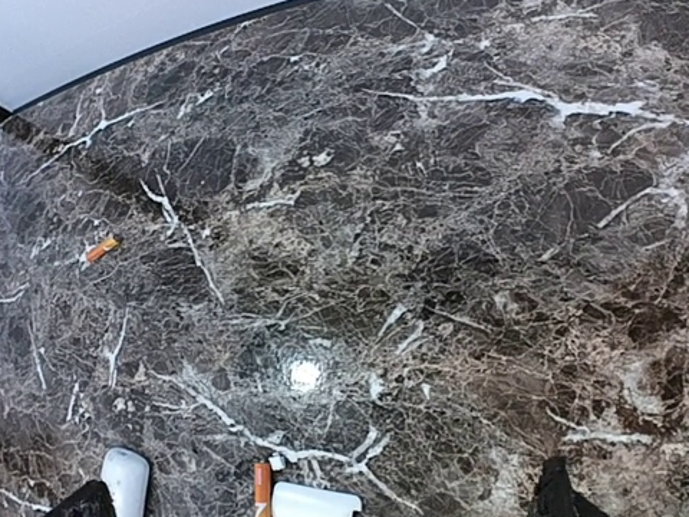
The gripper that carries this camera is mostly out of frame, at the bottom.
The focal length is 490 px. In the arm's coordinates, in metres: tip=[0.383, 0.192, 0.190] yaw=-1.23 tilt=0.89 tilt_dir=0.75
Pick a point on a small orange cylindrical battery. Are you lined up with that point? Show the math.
Small orange cylindrical battery: at (264, 471)
Spot straight below the gripper: (467, 459)
Offset right in the picture ≈ -0.127 m
Offset up in the picture ≈ -0.007 m
Picture right, in the arm's axes = (cos(yaw), sin(yaw)) = (cos(-1.23), sin(-1.23)) = (0.334, -0.942)
Picture up, in the arm's axes = (-sin(yaw), cos(yaw)) = (0.942, 0.334)
Move = offset right × picture right + offset up × picture up = -0.127 × (0.334, -0.942) + (-0.007) × (0.942, 0.334) = (-0.049, 0.117) m
Goal = tip + move = (0.383, 0.192) + (-0.049, 0.117) = (0.334, 0.309) m
Length of the move = √((-0.049)² + 0.117²) = 0.127 m
Lined up (within 0.02 m)? 0.127 ≥ 0.02, so no
